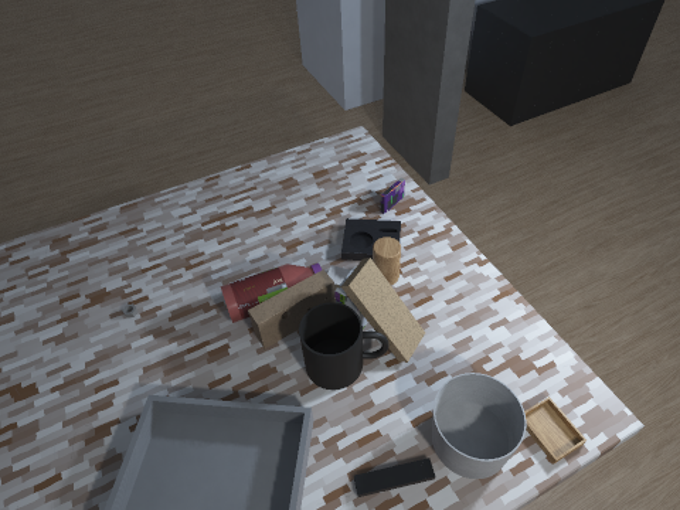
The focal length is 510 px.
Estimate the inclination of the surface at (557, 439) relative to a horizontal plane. approx. 0 deg
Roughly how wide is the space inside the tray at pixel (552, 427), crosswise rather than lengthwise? approx. 0.047 meters
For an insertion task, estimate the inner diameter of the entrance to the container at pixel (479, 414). approx. 0.106 meters
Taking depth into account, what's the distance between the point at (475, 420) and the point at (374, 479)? approx. 0.158 meters
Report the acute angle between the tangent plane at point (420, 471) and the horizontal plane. approx. 1 deg
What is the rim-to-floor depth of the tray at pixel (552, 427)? approx. 0.011 meters
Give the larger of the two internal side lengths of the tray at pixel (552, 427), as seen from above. approx. 0.063 meters
